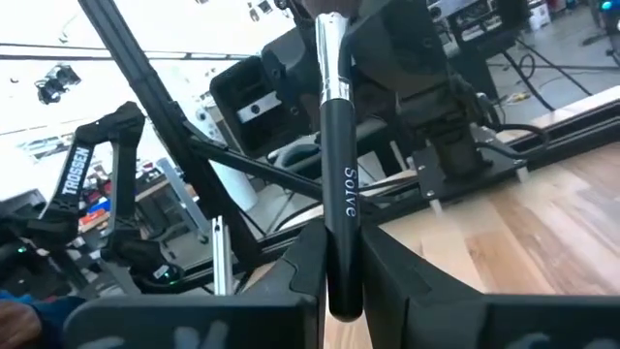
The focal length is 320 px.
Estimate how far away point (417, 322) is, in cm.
5.5
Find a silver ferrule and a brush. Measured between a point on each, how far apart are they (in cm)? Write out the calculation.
Silver ferrule: pixel (332, 28), depth ≈ 12.6 cm
Brush: pixel (341, 145), depth ≈ 11.4 cm
Offset across the image ≈ 4.9 cm
Depth offset = 12.6 - 11.4 = 1.2 cm
Straight-line distance = √(offset across the image² + depth offset²) = √(4.9² + 1.2²) = 5.0 cm
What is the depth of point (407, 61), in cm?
18.8
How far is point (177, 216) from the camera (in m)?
4.192
